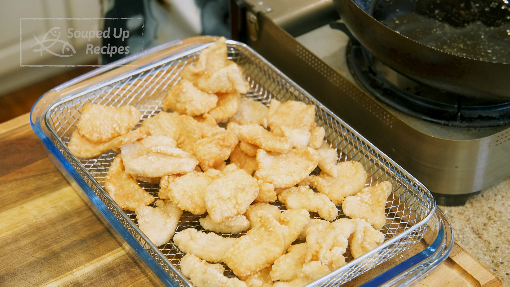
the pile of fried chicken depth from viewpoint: 57.4 cm
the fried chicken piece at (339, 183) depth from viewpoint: 59.9 cm
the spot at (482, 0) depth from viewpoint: 67.3 cm
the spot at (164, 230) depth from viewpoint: 56.3 cm
